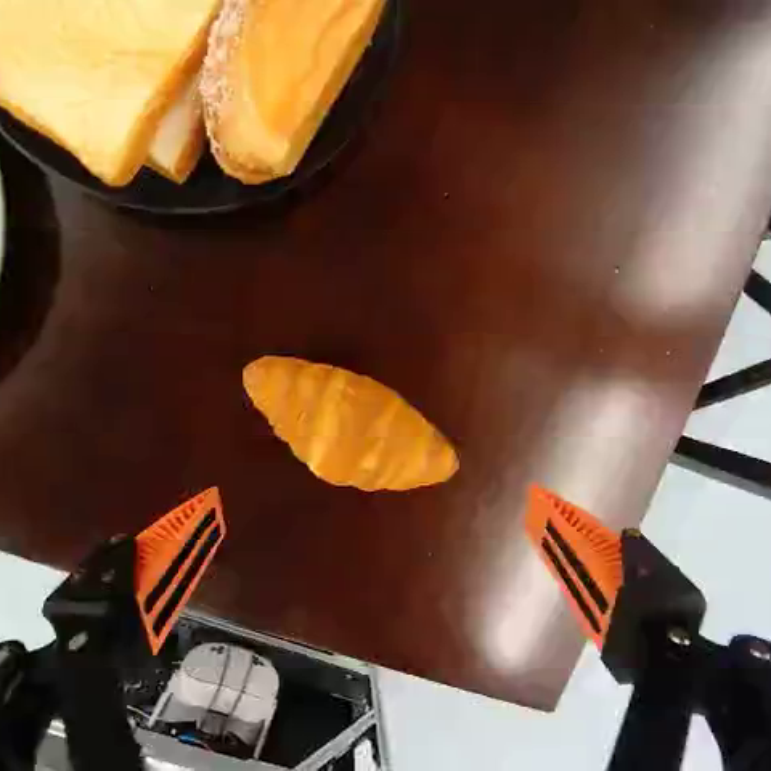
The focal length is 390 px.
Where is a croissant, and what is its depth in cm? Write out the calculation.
Pixel: (360, 437)
Endpoints: (281, 357), (411, 488)
Size in the image = sqrt((411 - 281)^2 + (488 - 357)^2) = 185 px
Real size ≈ 11.0 cm
Depth = focal length * real size / size in the image = 390 * 11.0 / 185 = 23.2 cm
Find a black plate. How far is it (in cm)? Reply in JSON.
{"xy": [209, 191], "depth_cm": 22.7}
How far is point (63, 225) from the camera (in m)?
0.228
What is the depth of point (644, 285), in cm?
26.8
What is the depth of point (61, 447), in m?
0.242
